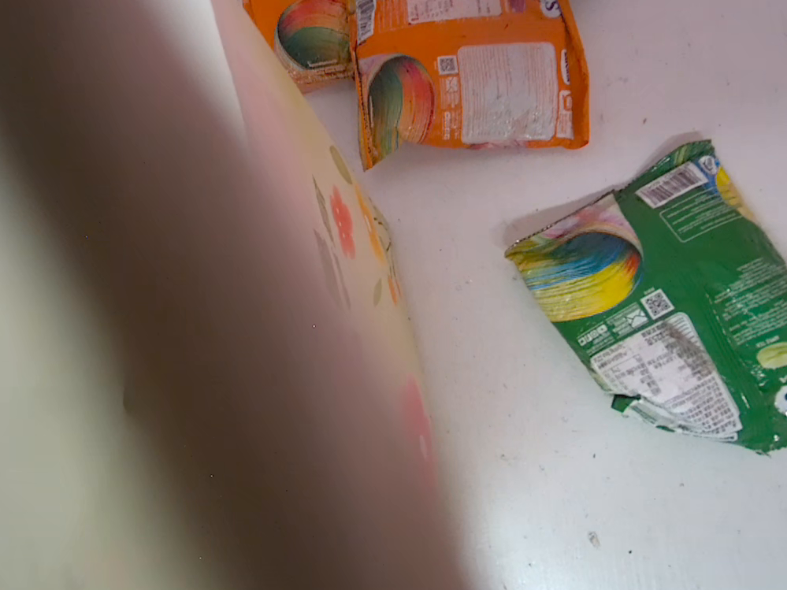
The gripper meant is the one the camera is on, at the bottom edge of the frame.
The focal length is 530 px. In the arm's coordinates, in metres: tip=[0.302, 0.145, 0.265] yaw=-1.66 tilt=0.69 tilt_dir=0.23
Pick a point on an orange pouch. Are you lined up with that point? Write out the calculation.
Orange pouch: at (463, 31)
Spot straight below the gripper: (453, 435)
Offset right in the image ≈ 0.017 m
Offset up in the image ≈ 0.235 m
Image right, in the arm's axes = (cos(yaw), sin(yaw)) = (cos(-1.66), sin(-1.66)) = (-0.089, -0.996)
Image up, in the arm's axes = (-sin(yaw), cos(yaw)) = (0.996, -0.089)
Move = offset right × image right + offset up × image up = 0.017 × (-0.089, -0.996) + 0.235 × (0.996, -0.089) = (0.233, -0.038) m
Target = tip + move = (0.302, 0.145) + (0.233, -0.038) = (0.535, 0.107) m
Distance to move = √(0.233² + (-0.038)²) = 0.236 m
Lined up (within 0.02 m)? 0.236 ≥ 0.02, so no
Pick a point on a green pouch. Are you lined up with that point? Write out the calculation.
Green pouch: at (684, 313)
Spot straight below the gripper: (453, 435)
Offset right in the image ≈ 0.127 m
Offset up in the image ≈ 0.065 m
Image right, in the arm's axes = (cos(yaw), sin(yaw)) = (cos(-1.66), sin(-1.66)) = (-0.089, -0.996)
Image up, in the arm's axes = (-sin(yaw), cos(yaw)) = (0.996, -0.089)
Move = offset right × image right + offset up × image up = 0.127 × (-0.089, -0.996) + 0.065 × (0.996, -0.089) = (0.053, -0.132) m
Target = tip + move = (0.302, 0.145) + (0.053, -0.132) = (0.355, 0.013) m
Distance to move = √(0.053² + (-0.132)²) = 0.142 m
Lined up (within 0.02 m)? 0.142 ≥ 0.02, so no
